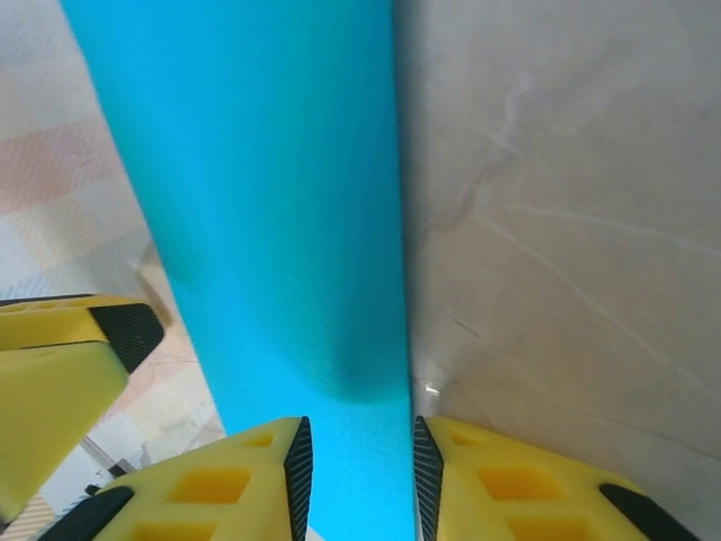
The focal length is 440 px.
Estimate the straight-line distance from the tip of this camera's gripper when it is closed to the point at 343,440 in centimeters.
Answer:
3.0

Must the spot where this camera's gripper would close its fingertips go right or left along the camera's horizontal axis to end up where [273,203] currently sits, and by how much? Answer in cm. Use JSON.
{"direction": "left", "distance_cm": 1.8}

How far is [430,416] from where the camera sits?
0.312 feet

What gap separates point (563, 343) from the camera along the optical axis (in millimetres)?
66

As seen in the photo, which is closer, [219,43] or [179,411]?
[219,43]

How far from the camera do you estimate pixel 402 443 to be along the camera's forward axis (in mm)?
105

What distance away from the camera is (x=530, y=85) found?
52 millimetres

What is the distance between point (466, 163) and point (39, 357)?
0.113m

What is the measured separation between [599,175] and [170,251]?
11.8cm

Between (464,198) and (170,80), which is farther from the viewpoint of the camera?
(170,80)

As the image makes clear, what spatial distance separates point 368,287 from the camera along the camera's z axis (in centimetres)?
8.5

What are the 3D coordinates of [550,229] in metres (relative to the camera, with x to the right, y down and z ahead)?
(0.026, -0.006, 0.059)

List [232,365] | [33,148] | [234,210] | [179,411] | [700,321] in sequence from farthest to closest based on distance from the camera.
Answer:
[179,411] > [33,148] > [232,365] > [234,210] > [700,321]

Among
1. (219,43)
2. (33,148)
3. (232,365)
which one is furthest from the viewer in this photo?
(33,148)

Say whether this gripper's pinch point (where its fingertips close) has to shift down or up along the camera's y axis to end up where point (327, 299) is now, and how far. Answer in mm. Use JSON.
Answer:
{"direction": "up", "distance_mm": 29}

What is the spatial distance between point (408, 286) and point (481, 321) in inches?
0.57

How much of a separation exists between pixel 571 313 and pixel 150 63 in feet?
0.317

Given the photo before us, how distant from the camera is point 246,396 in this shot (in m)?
0.149

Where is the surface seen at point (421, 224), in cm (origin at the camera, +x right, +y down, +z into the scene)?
(1.1, -0.8, 7.2)

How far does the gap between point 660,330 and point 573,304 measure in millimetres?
11

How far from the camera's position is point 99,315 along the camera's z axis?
0.158 m

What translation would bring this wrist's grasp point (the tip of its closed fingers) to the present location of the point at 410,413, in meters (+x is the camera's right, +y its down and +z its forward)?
(0.011, -0.004, 0.005)

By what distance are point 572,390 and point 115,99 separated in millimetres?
122

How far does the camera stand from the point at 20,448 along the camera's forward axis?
0.102m

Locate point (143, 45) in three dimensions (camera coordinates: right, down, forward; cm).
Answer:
(-4.5, -4.8, 9.4)

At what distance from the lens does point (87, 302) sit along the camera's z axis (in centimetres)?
16.5

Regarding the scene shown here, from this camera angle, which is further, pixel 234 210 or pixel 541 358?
pixel 234 210
